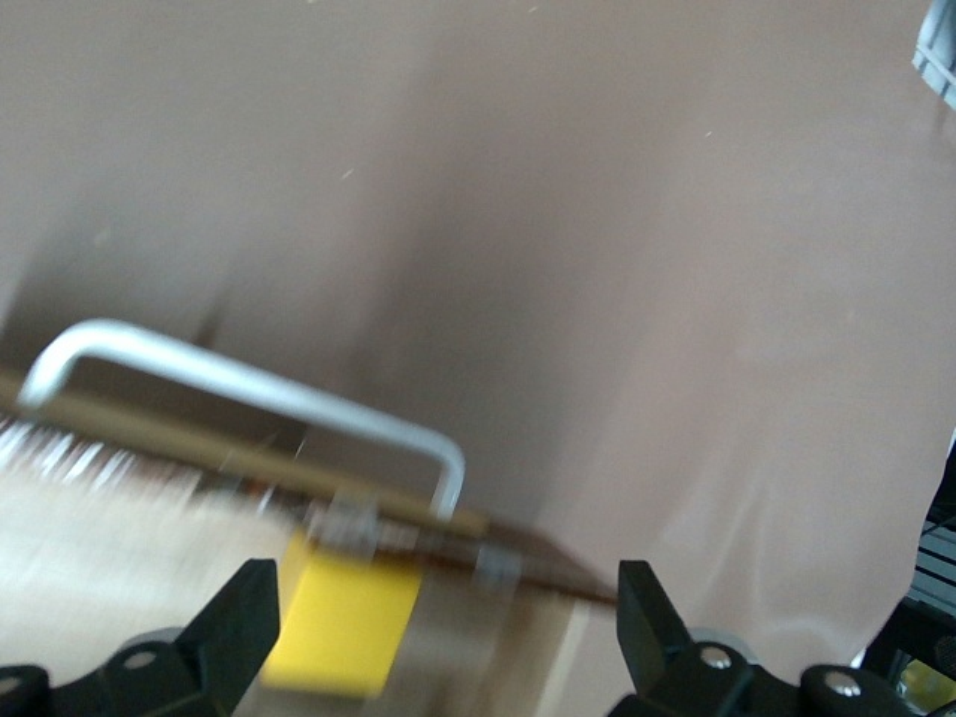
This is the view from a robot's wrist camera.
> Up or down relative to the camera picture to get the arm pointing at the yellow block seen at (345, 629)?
Down
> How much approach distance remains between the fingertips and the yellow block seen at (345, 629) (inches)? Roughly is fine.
3 in
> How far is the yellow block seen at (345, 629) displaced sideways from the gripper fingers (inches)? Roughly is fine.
Left 2 in
